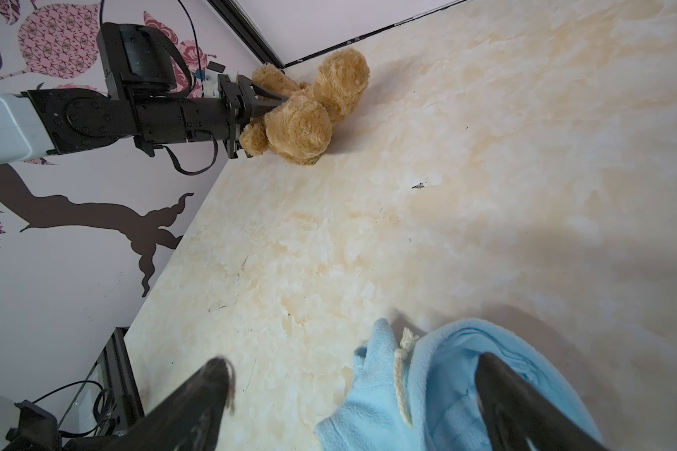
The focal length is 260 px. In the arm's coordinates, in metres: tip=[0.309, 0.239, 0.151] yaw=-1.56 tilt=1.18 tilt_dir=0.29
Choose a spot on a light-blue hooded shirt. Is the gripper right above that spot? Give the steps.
Light-blue hooded shirt: pixel (440, 401)
Going straight down, the gripper lands at: (450, 393)
Offset right in the image ≈ -0.008 m
Offset up in the image ≈ -0.004 m
Image right, in the arm's axes = (cos(yaw), sin(yaw)) = (cos(-1.56), sin(-1.56)) = (0.011, -1.000)
Image up, in the arm's axes = (-sin(yaw), cos(yaw)) = (1.000, 0.011)
Move = offset right × image right + offset up × image up = -0.008 × (0.011, -1.000) + (-0.004) × (1.000, 0.011) = (-0.004, 0.008) m
Target = tip + move = (0.309, 0.239) + (-0.004, 0.008) = (0.305, 0.247) m
Distance to move = √((-0.004)² + 0.008²) = 0.009 m
Lined up (within 0.02 m)? 0.009 < 0.02, so yes
